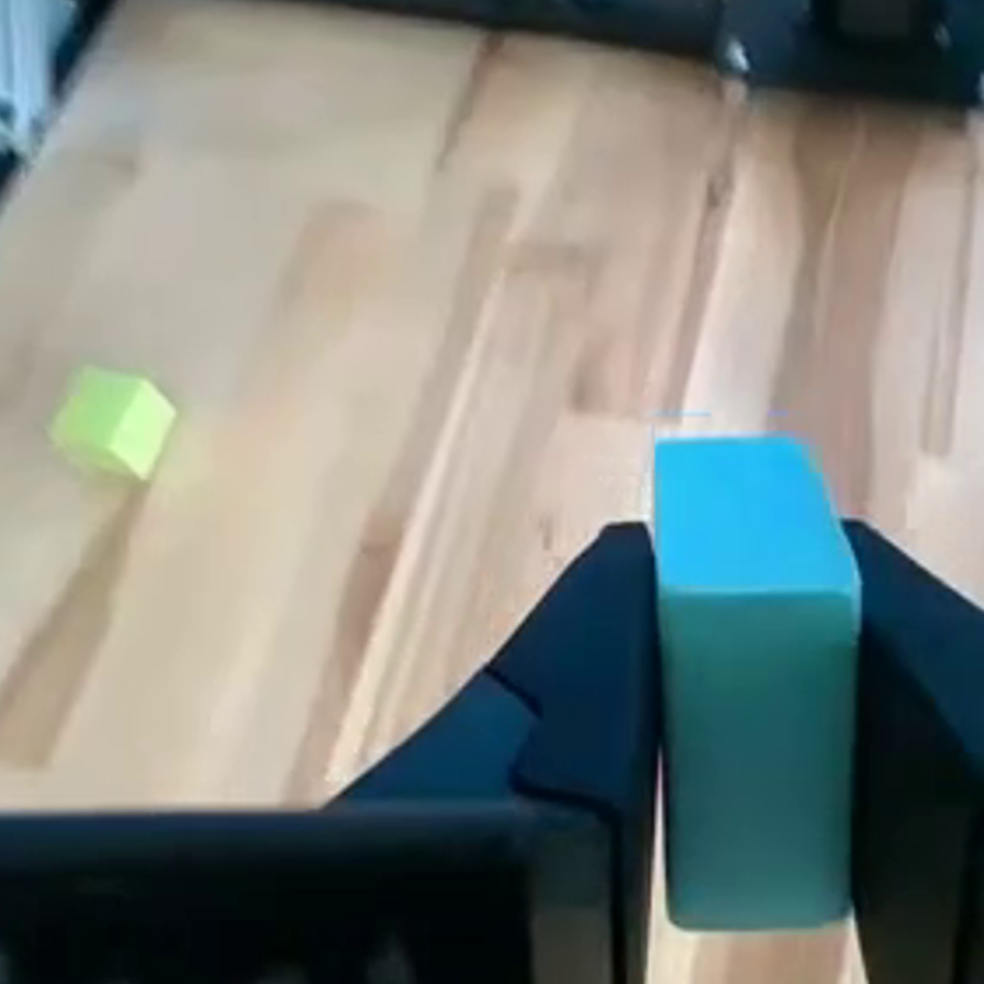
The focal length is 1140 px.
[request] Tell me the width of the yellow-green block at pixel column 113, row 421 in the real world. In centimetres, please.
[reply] 3.7
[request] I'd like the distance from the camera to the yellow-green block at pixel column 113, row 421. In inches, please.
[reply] 16.5
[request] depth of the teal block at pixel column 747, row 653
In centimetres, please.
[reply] 8.2
